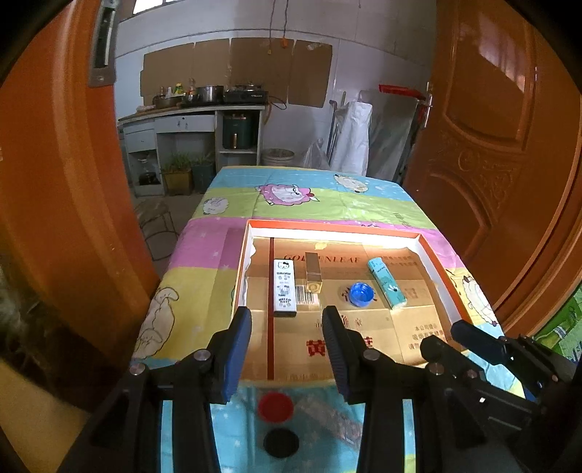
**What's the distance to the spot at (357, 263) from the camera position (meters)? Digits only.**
0.32

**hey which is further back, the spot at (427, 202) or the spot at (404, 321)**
spot at (427, 202)

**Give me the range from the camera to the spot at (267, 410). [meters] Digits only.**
0.16

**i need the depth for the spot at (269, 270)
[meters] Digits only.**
0.29

